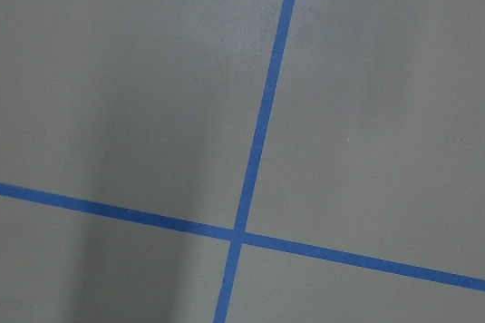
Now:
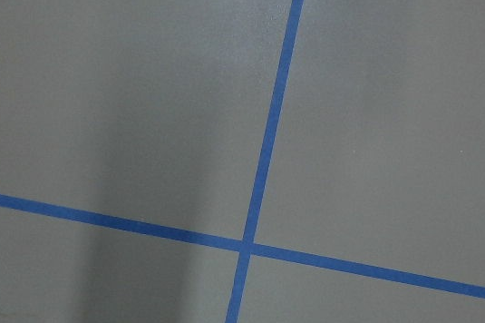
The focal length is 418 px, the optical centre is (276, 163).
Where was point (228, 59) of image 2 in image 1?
[221, 44]
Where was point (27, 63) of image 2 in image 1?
[14, 46]
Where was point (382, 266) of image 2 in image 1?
[375, 256]
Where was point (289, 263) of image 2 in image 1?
[281, 253]
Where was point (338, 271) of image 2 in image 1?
[331, 262]
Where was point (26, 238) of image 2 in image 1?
[13, 225]
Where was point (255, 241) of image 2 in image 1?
[246, 230]
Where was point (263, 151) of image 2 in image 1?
[255, 138]
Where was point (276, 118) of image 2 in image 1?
[269, 105]
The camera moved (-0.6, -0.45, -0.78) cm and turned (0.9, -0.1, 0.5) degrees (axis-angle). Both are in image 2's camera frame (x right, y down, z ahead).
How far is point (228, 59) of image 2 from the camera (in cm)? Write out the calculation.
Same point in image 1: (221, 44)
Lens distortion: small
Corrected for the turn = (221, 44) rotated by (-0.9, 0.1, -0.5) degrees = (221, 52)
Disparity in x = 221 − 228 = -7 px, too small to triangulate
Estimated depth ≈ 37.8 cm
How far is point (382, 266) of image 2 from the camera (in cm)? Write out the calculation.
Same point in image 1: (375, 256)
Lens distortion: small
Corrected for the turn = (375, 256) rotated by (-0.9, 0.1, -0.5) degrees = (377, 262)
Disparity in x = 377 − 382 = -5 px, too small to triangulate
Estimated depth ≈ 37.9 cm
